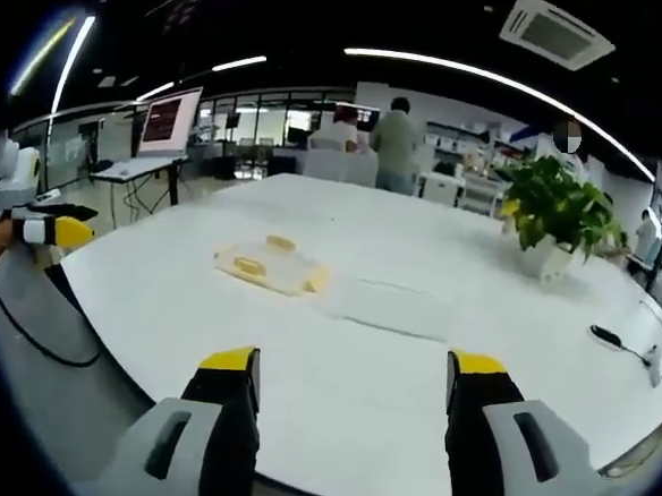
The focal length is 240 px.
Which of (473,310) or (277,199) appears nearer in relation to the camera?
(473,310)

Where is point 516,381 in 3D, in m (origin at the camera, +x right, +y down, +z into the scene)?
(0.231, 0.172, 0.201)

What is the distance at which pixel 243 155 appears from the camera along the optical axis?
4.80 meters

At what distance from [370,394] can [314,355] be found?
0.248ft

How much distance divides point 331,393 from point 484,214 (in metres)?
3.14

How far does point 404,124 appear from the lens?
2.21 meters

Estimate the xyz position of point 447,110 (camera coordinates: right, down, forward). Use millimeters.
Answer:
(2562, -3134, 4311)

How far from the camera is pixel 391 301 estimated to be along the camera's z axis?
0.35m

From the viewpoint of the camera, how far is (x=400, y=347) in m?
0.27

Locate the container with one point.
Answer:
(270, 267)

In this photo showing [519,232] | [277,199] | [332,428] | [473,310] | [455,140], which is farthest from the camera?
[455,140]

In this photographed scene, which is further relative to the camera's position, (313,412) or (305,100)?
(305,100)

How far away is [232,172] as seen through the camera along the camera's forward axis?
15.246 ft

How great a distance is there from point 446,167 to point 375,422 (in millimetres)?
5347

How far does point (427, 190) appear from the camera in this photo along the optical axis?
2791 millimetres

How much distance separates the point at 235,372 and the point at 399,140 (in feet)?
8.60

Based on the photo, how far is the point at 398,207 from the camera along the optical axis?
88.3 cm

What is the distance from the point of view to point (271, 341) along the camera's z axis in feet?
0.84
